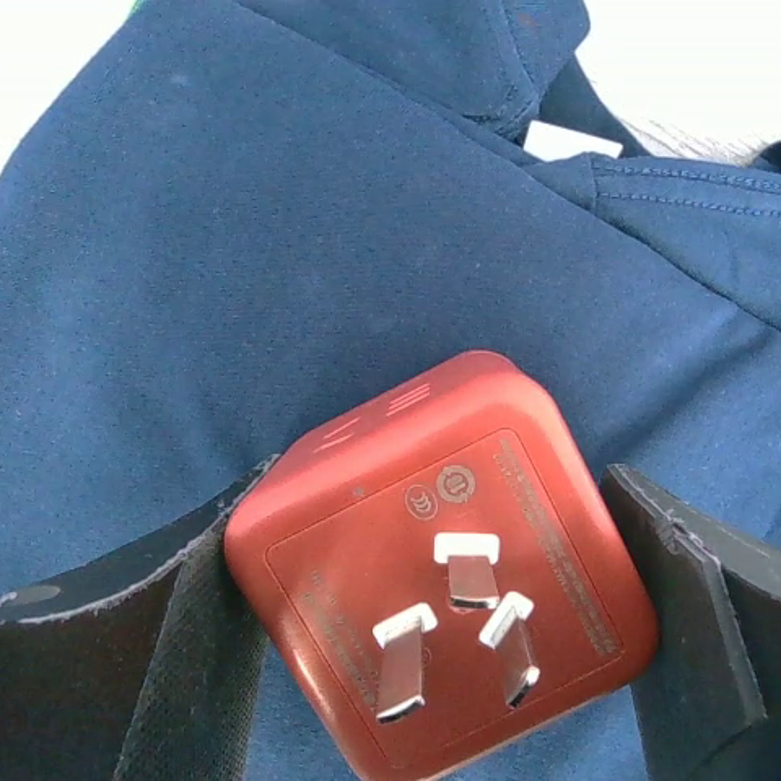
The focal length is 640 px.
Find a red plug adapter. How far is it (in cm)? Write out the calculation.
Pixel: (428, 560)
Edges: (280, 650), (597, 492)
Size in pixels = √((597 - 280)² + (650 - 492)²) = 354 px
Real size ≈ 5.4 cm
Distance from the camera = focal length × real size / size in pixels = 640 × 5.4 / 354 = 9.8 cm
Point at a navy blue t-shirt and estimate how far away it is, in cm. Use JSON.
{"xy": [280, 204], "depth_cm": 15.5}
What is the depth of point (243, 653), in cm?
10.8
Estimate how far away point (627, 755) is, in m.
0.174
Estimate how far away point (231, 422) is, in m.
0.160
